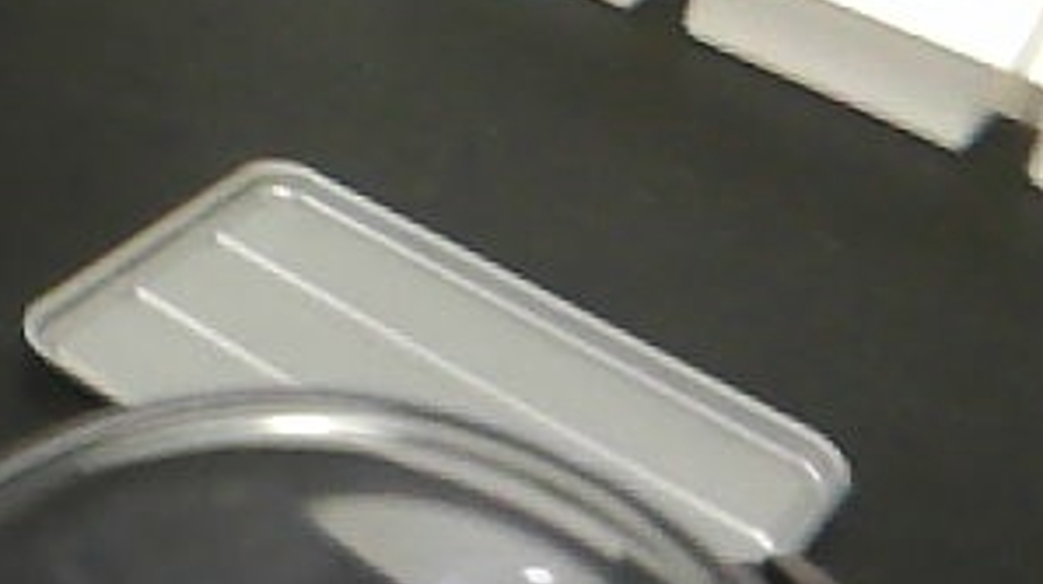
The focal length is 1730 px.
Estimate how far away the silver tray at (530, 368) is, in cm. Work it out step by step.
True span ≈ 24.7 cm
Endpoints: (107, 257), (838, 449)
Span in pixels = √((838 - 107)² + (449 - 257)²) = 756 px
Distance = focal length × true span / span in pixels = 1730 × 24.7 / 756 = 56.5 cm
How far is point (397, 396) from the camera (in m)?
0.560
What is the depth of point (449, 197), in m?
0.659
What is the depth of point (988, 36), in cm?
67.7
